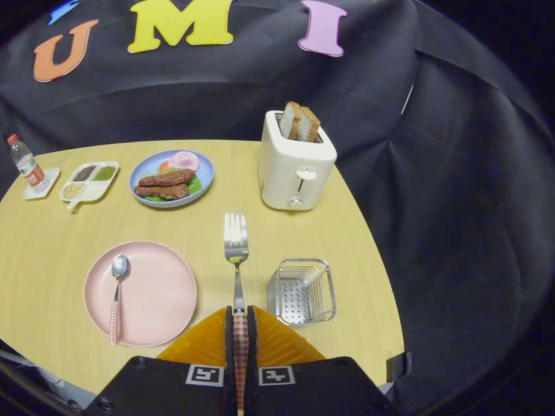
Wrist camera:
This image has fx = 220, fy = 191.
* **camera depth of the holder near x=301, y=291 (cm):** 34.4
* **the spoon near x=117, y=291 observed depth (cm):** 25.5
* **distance from camera to the plate near x=156, y=298 (cm):** 27.7
* **point x=66, y=188 z distance from camera (cm):** 35.1
* **estimated depth of point x=213, y=347 (cm):** 7.2
* **point x=98, y=134 depth from viewpoint (cm):** 53.7
* **larger camera distance point x=206, y=203 or point x=386, y=244:** point x=386, y=244
